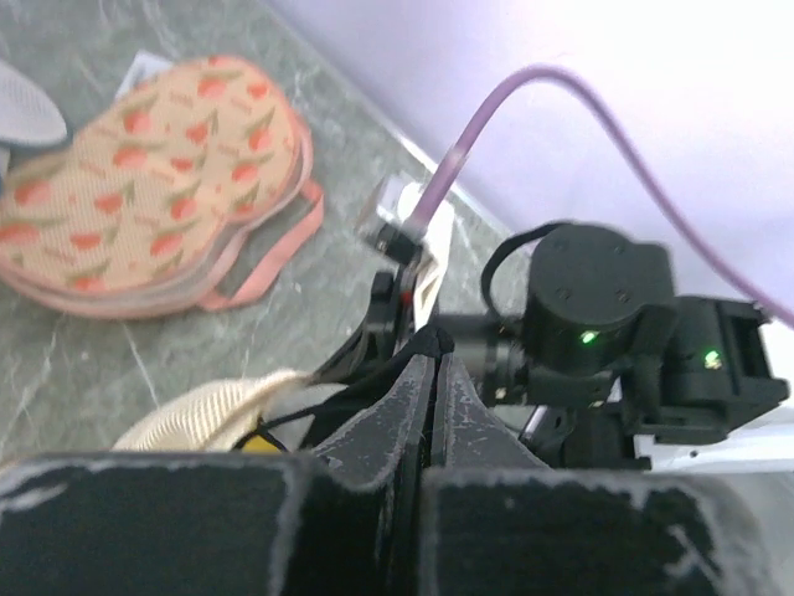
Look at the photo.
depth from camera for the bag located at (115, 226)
462 mm
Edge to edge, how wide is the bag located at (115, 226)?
213 mm
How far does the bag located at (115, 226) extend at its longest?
303 mm
